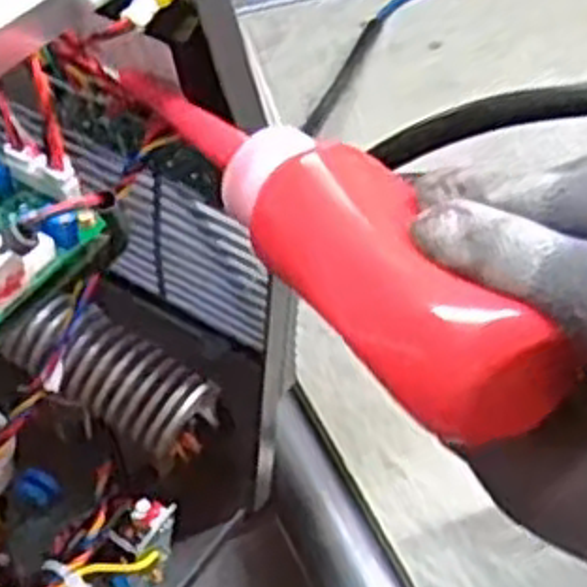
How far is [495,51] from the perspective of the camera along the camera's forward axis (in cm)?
78.6

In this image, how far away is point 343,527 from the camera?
529 millimetres

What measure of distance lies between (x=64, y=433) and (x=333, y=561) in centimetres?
14.3

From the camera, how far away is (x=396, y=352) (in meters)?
0.243

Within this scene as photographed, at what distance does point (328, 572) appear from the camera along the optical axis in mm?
523

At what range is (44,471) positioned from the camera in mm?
485

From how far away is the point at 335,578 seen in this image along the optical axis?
0.520 m

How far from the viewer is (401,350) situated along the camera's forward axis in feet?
0.795

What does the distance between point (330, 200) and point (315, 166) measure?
0.61 inches

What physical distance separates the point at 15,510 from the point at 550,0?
56.9cm

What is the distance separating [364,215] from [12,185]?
105 millimetres

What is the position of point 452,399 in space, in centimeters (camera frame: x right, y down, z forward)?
(3.4, 2.3, 23.5)

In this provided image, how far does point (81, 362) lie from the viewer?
419 mm

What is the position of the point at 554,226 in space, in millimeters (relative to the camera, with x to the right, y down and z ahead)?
(56, -15, 237)

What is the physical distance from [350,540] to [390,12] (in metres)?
0.430

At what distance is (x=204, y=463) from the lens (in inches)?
19.98

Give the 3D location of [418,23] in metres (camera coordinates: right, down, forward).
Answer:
(0.091, -0.198, 0.794)
